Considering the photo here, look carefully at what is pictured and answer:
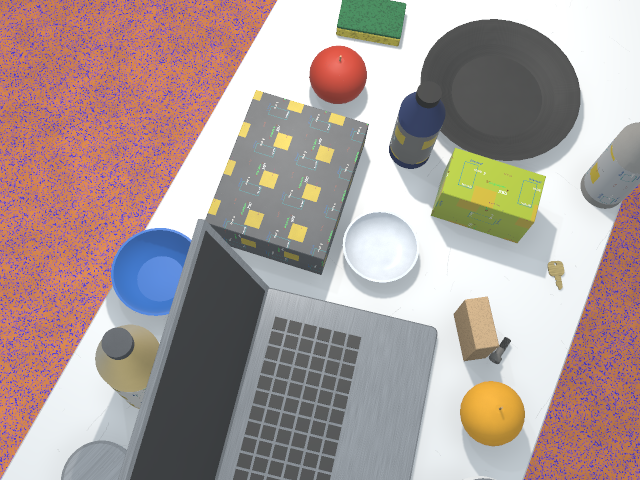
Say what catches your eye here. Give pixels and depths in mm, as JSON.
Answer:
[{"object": "bottle", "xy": [417, 126], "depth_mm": 1021}]

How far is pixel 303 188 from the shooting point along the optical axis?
1041mm

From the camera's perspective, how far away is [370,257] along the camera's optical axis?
1.076 m

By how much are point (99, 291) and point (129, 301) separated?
77.0 cm

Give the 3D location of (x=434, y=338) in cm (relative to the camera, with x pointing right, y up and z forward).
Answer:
(14.4, -12.4, 103.5)

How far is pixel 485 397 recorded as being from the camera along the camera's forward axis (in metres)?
0.959

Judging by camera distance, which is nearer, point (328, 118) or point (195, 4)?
point (328, 118)

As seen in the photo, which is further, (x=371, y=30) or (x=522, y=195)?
(x=371, y=30)

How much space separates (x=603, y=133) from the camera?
3.812 feet

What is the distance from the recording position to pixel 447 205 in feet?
3.476

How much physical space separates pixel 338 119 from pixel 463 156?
169 millimetres

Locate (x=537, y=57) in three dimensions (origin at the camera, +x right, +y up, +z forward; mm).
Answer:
(314, 263, 1186)

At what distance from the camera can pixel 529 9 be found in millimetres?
1228

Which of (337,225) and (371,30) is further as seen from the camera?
(371,30)

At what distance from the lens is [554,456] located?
1.681 metres

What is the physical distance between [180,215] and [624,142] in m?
0.568

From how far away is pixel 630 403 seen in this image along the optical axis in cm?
172.6

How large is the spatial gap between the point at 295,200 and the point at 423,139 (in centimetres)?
18.0
